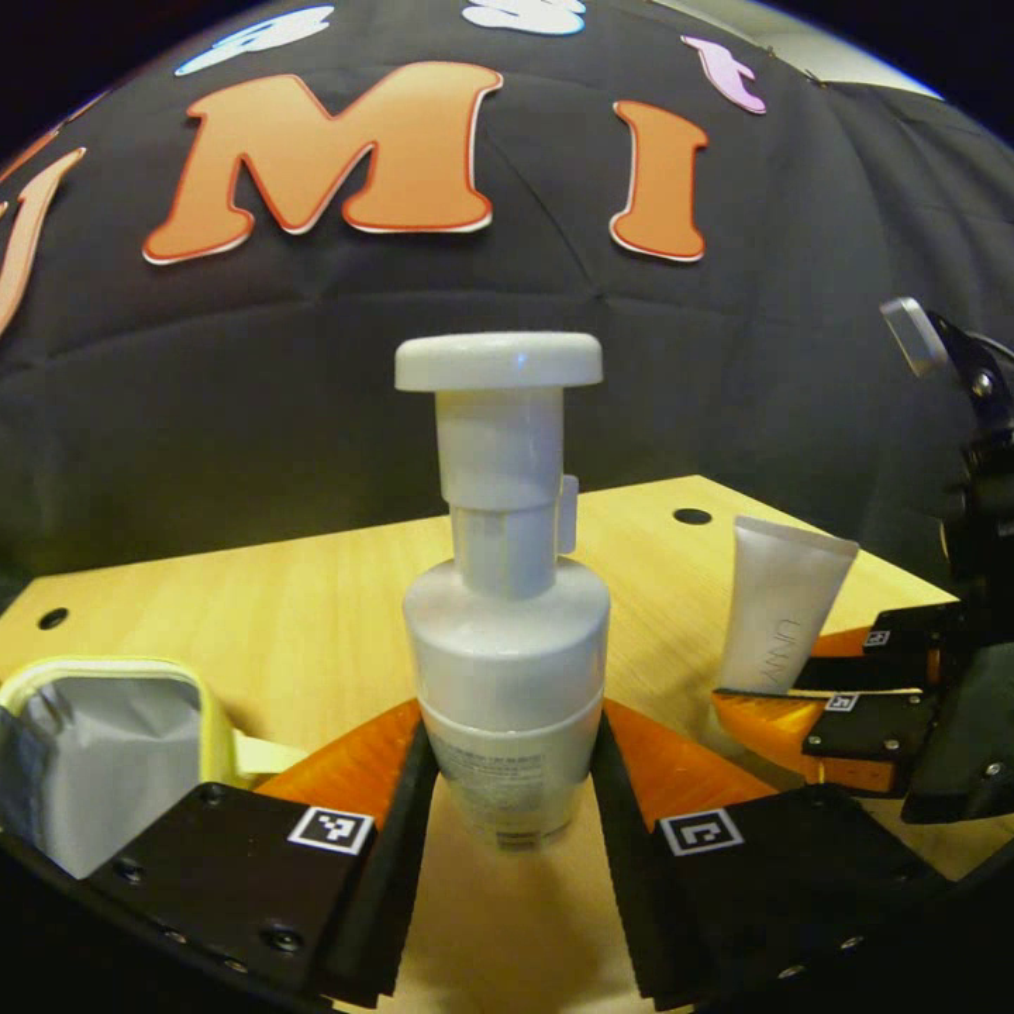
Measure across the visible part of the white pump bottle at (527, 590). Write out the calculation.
Actual size: about 4.6 cm
Edge pixels: (404, 595), (606, 587)
Size in pixels = sqrt((606 - 404)^2 + (595 - 587)^2) = 202 px
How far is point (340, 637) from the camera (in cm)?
37.8
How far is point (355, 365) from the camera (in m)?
0.465
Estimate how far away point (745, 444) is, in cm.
76.0
